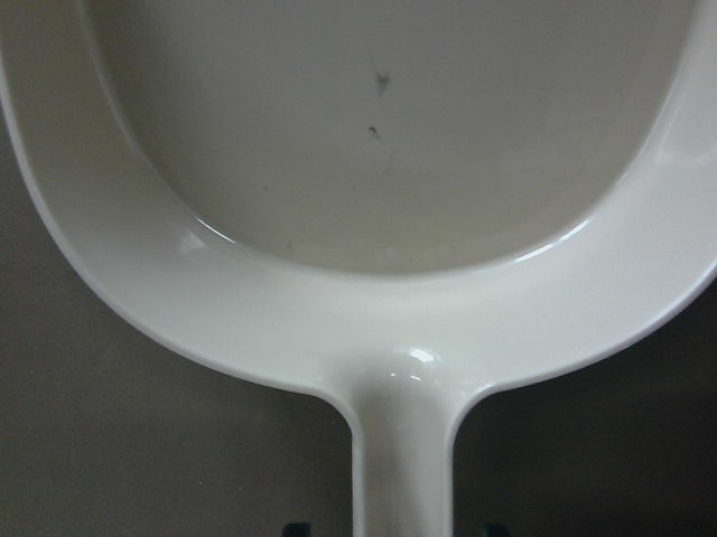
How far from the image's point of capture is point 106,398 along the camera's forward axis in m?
0.210

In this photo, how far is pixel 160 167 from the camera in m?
0.183

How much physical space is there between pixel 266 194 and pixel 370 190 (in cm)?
3.7

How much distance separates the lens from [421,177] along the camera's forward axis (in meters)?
0.181

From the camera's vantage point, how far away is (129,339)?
8.10 inches

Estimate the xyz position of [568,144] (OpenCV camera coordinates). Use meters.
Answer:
(0.072, -0.043, 0.179)

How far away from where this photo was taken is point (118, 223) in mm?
175

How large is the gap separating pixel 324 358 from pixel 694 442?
0.517ft

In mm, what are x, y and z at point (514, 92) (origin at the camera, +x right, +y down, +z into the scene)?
(52, -59, 171)

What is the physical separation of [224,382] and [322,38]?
0.438 feet

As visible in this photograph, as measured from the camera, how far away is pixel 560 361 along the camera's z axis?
17.3 centimetres

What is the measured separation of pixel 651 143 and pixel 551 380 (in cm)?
9.5

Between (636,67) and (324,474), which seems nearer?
(636,67)

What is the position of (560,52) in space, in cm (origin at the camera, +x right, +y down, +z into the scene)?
(6.5, -7.1, 16.8)

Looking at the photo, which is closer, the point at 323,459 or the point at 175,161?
the point at 175,161

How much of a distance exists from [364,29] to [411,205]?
0.194ft

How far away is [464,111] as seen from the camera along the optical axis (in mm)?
173

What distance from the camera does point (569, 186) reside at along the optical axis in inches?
7.21

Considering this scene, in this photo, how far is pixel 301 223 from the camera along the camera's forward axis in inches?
7.32

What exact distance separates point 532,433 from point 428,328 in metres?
0.073
